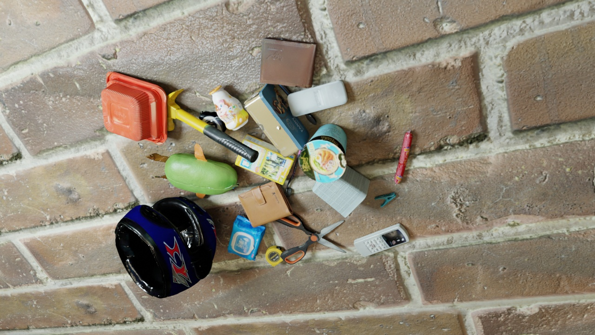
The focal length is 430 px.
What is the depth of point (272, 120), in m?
0.978
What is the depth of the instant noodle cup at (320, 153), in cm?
99.8
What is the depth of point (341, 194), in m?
1.018
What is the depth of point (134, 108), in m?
1.044
